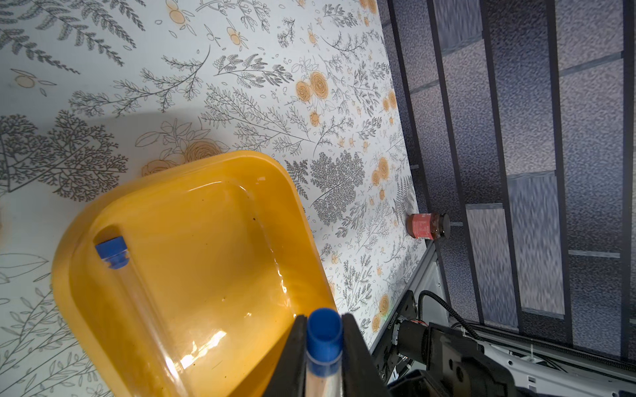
estimated width of the red jar: 5.6 centimeters.
